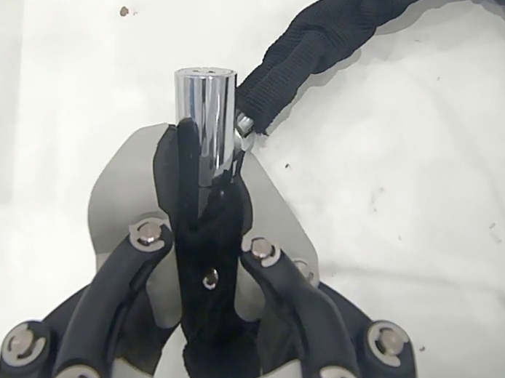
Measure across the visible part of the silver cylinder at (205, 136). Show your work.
True size: about 3.9 cm
Opposite edges: (205, 67), (205, 190)
Apparent size = 190 - 67 = 123 px
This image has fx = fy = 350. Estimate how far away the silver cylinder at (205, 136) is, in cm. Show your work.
Depth = focal length * true size / apparent size = 350 * 3.9 / 123 = 11.1 cm
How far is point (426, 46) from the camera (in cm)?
13.6
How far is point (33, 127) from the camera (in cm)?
15.9
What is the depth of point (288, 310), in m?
0.075
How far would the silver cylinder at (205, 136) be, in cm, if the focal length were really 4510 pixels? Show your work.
Depth = focal length * true size / apparent size = 4510 * 3.9 / 123 = 143.0 cm
